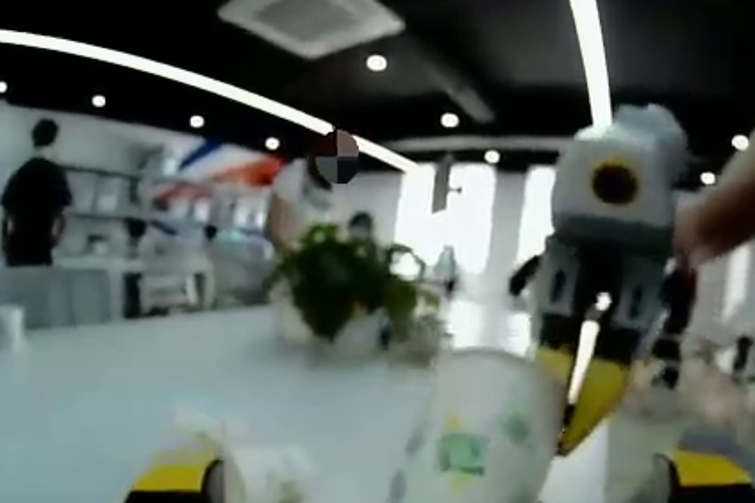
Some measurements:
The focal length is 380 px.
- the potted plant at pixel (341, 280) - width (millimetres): 338
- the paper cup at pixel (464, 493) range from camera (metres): 0.110
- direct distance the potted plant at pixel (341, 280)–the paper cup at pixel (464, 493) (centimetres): 67.9
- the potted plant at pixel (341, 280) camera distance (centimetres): 75.4
